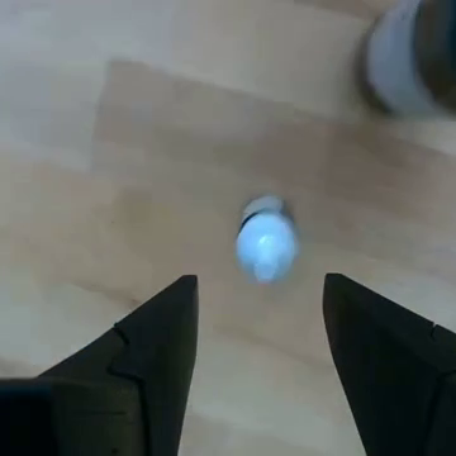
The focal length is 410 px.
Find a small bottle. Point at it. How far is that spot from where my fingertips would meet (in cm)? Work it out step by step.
Where the fingertips would meet: at (272, 297), depth ≈ 10.9 cm
Small bottle: at (267, 240), depth ≈ 11.4 cm
Forward = object depth − fingertip depth = 11.4 − 10.9 = 0.5 cm
Right of the fingertips ≈ -0.1 cm
Down from the fingertips ≈ -1.5 cm
Distance = √(forward² + right² + down²) = √(0.5² + (-0.1)² + (-1.5)²) = 1.6 cm
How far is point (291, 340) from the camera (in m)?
0.167
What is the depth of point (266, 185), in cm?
15.1
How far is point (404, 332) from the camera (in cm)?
7.4
